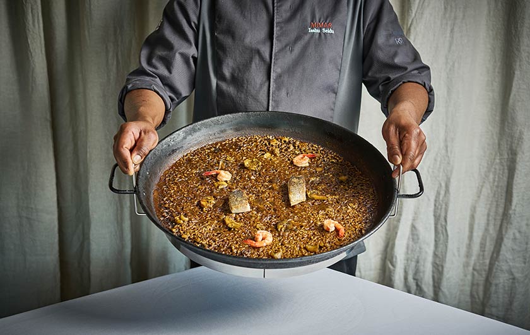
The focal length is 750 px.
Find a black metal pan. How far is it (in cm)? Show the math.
Pixel: (267, 127)
Opposite edges: (108, 182), (421, 182)
Size in pixels = 421 - 108 = 313 px
True size ~ 54.0 cm
Depth = focal length * true size / size in pixels = 750 * 54.0 / 313 = 129.4 cm
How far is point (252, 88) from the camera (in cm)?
150.3
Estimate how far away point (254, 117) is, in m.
1.354
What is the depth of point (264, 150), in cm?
133.4
